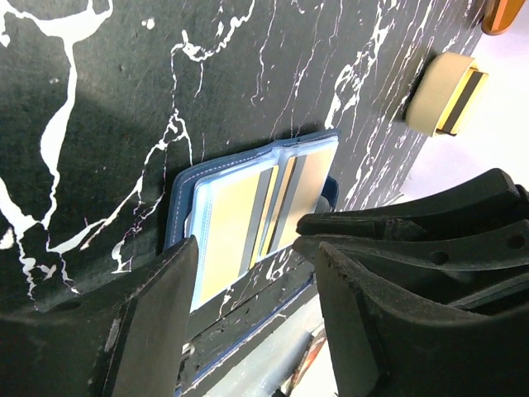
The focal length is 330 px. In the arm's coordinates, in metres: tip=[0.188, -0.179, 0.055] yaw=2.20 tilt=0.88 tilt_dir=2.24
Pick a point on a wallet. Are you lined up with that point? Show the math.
Wallet: pixel (243, 202)
Going straight down, the gripper lands at: (208, 210)
Gap right in the picture ≈ 0.024 m
Gap up in the picture ≈ -0.014 m (as if seen from straight overhead; perspective puts the point's pixel above the landing spot)
Picture right, in the arm's axes = (cos(yaw), sin(yaw)) = (cos(2.20), sin(2.20)) = (-0.589, 0.808)
Picture up, in the arm's axes = (-sin(yaw), cos(yaw)) = (-0.808, -0.589)
Move = gap right * picture right + gap up * picture up = 0.024 * (-0.589, 0.808) + (-0.014) * (-0.808, -0.589) = (-0.003, 0.028) m
Goal = tip + move = (0.188, -0.179) + (-0.003, 0.028) = (0.185, -0.151) m
Length of the move = sqrt((-0.003)^2 + 0.028^2) = 0.028 m
Lined up (within 0.02 m)? 0.028 >= 0.02, so no
